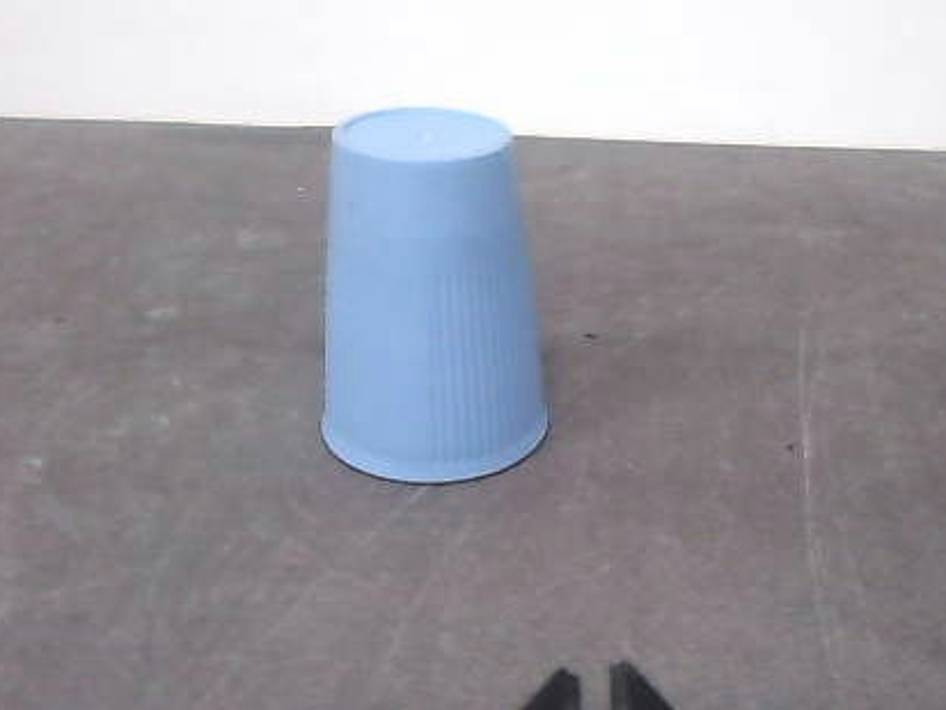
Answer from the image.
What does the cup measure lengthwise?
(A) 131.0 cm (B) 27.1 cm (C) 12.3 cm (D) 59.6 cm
(C) 12.3 cm

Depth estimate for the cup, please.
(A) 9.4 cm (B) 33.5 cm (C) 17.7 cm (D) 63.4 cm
(B) 33.5 cm

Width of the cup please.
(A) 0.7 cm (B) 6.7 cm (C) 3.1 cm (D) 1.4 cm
(B) 6.7 cm

